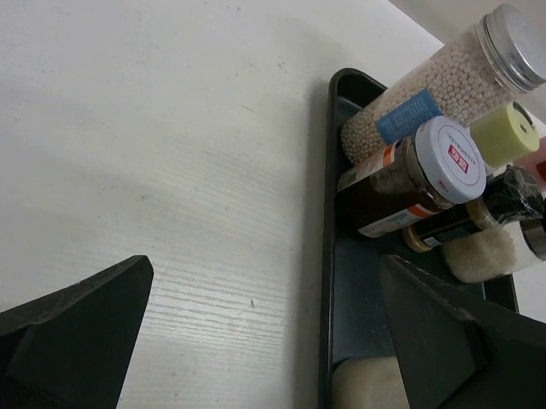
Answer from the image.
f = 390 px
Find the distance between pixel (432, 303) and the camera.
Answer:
96 millimeters
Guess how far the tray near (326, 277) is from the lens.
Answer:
259 millimeters
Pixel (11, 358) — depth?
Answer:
75 millimeters
